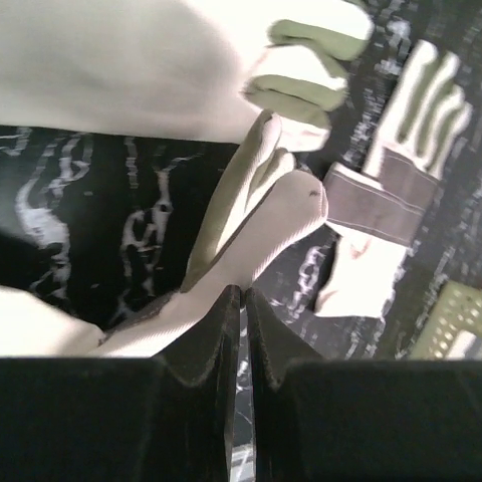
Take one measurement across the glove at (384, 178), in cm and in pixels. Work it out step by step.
Actual size ≈ 25.2 cm
Edges: (324, 315), (437, 58)
Apparent size = sqrt((437 - 324)^2 + (315 - 58)^2) = 281 px
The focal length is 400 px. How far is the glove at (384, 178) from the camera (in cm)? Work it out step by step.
Distance from the camera = focal length * actual size / apparent size = 400 * 25.2 / 281 = 35.9 cm
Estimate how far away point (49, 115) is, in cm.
16.4
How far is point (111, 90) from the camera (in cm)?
17.5
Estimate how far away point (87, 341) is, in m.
0.171
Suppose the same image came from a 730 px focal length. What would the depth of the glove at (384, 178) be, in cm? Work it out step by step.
Distance from the camera = focal length * actual size / apparent size = 730 * 25.2 / 281 = 65.5 cm
